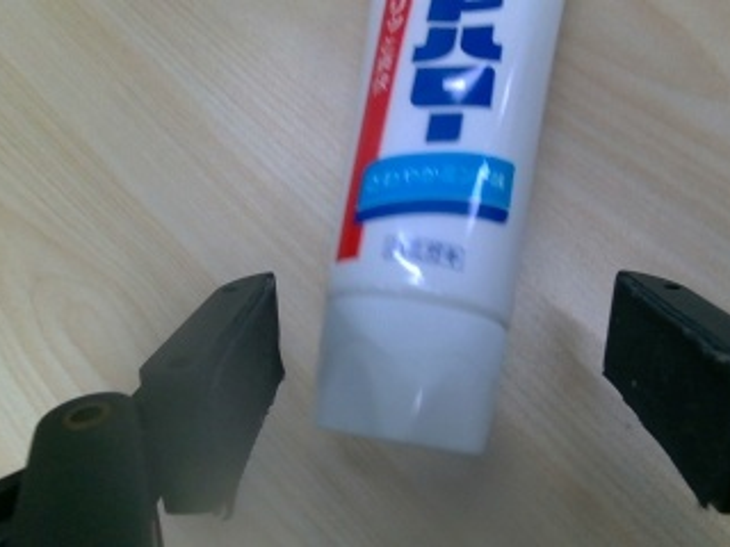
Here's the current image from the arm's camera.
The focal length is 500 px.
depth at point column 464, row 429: 0.09 meters.
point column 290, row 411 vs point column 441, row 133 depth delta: 0.03 meters.
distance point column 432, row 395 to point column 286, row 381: 0.05 meters.
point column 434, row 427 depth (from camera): 0.09 meters.
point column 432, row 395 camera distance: 0.09 meters.
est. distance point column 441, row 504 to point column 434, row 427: 0.04 meters.
